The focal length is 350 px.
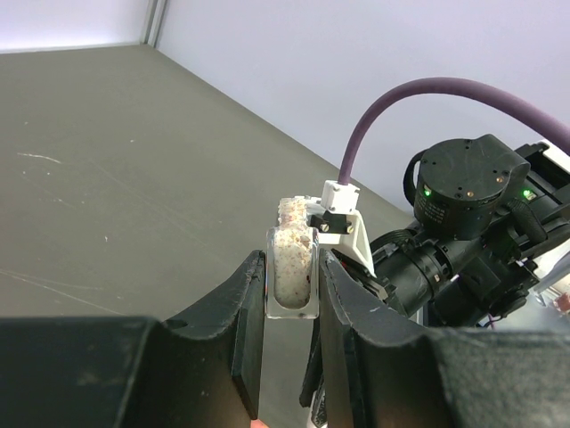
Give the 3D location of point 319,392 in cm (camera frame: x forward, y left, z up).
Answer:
(27.6, -2.4, -14.2)

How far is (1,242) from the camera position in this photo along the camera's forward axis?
30.2cm

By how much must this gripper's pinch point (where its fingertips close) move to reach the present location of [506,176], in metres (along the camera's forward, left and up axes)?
(0.076, -0.141, 0.044)

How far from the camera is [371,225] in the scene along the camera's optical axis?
0.635 meters

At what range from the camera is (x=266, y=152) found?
2.135 feet

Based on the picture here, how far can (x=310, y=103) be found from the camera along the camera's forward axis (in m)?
0.734

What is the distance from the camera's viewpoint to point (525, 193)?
28.5cm

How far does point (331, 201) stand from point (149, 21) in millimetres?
758

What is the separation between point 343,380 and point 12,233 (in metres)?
0.360

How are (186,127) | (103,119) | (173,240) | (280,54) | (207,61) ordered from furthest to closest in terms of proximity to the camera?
(207,61)
(280,54)
(186,127)
(103,119)
(173,240)

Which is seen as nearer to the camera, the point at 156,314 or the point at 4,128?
the point at 156,314

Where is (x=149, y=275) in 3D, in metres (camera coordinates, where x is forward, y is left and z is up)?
(0.347, 0.141, -0.061)

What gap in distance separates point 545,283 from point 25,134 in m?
0.968

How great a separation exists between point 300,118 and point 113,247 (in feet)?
1.678

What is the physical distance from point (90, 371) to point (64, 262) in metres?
0.343

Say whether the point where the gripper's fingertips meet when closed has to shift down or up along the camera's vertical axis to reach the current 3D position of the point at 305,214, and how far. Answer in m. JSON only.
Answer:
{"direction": "up", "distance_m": 0.019}

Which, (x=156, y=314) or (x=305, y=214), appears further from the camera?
(x=156, y=314)

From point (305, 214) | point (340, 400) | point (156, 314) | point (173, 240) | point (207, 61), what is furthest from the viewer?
point (207, 61)

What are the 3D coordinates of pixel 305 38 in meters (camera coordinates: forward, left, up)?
(0.682, -0.030, 0.346)

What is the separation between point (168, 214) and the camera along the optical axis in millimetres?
421

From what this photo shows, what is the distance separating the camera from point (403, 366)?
0.131 ft

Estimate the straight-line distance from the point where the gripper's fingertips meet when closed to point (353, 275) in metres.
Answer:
0.117

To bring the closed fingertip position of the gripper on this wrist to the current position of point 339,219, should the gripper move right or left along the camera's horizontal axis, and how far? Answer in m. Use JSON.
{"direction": "right", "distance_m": 0.033}

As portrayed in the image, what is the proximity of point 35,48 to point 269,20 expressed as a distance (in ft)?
1.342

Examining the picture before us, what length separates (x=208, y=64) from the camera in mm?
770

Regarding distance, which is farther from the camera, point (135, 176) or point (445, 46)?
point (445, 46)

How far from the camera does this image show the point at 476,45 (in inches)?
23.49
